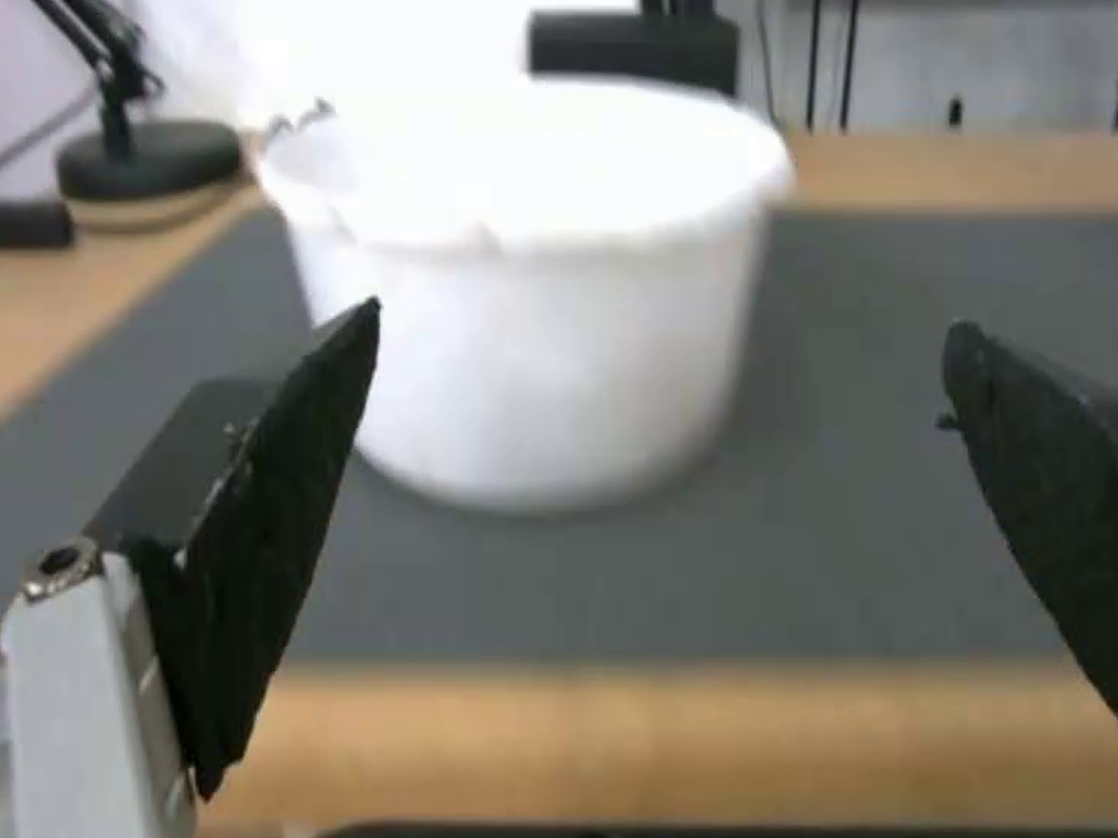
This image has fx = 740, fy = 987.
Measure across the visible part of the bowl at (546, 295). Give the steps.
Actual size ≈ 21.9 cm
Edge pixels: (511, 86), (583, 508)
Apparent size = √((583 - 511)² + (508 - 86)²) = 428 px
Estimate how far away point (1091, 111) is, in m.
3.18
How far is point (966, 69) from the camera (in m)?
3.13
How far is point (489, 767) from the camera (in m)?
0.22
